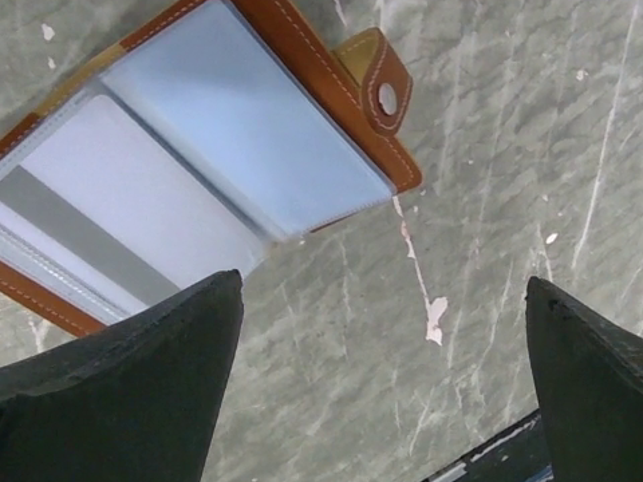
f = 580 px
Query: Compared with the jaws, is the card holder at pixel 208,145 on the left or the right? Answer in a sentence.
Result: To bring the tool in line with the card holder at pixel 208,145, nudge it left.
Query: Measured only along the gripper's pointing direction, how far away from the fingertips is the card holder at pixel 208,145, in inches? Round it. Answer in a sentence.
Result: The forward distance from the fingertips along the approach axis to the card holder at pixel 208,145 is 3 inches.
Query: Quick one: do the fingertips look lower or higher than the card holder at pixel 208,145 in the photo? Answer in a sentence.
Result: In the photo, the fingertips appear lower than the card holder at pixel 208,145.
